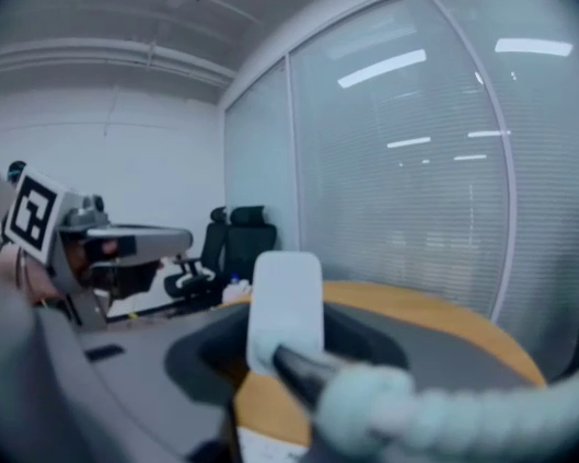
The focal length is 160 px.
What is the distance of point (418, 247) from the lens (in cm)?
60.2

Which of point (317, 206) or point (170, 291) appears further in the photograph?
point (170, 291)

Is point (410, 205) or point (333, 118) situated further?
point (333, 118)

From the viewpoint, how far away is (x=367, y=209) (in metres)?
0.749

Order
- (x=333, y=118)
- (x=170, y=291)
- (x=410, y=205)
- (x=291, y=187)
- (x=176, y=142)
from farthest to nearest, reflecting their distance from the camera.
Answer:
(x=176, y=142) → (x=170, y=291) → (x=291, y=187) → (x=333, y=118) → (x=410, y=205)

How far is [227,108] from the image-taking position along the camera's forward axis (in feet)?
5.136

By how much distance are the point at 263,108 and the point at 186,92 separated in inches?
53.50

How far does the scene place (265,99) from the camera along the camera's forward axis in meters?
1.130

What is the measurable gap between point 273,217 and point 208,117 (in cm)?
169.8

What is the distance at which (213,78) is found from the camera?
1.362 meters

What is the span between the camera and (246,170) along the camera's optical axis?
55.66 inches

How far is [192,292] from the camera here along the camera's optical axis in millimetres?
1314

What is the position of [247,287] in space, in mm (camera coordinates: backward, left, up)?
(-1125, 293, -400)

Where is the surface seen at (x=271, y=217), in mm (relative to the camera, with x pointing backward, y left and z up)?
(-1254, 134, 109)

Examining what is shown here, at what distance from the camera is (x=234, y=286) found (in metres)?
1.127

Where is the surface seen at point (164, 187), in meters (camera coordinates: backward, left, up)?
(-1.465, 1.333, 0.456)

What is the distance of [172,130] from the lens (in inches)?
57.03

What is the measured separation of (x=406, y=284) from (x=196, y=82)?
2.992 m

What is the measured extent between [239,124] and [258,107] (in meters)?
0.344

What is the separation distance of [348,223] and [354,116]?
55.8cm

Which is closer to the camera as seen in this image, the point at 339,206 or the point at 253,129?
the point at 339,206

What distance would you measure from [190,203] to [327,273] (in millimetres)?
1617

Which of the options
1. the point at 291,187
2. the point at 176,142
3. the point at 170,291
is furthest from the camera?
the point at 176,142
